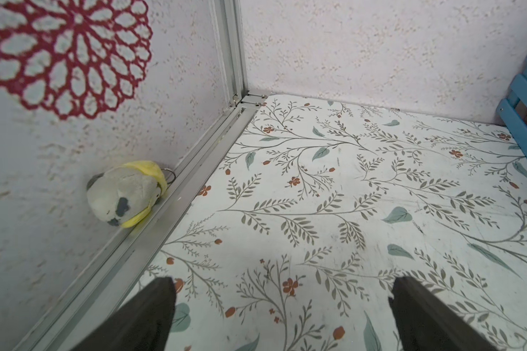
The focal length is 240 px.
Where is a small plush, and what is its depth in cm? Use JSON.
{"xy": [126, 192], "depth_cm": 25.7}
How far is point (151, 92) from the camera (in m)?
0.305
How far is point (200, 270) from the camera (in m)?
0.213
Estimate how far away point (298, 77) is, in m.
0.458
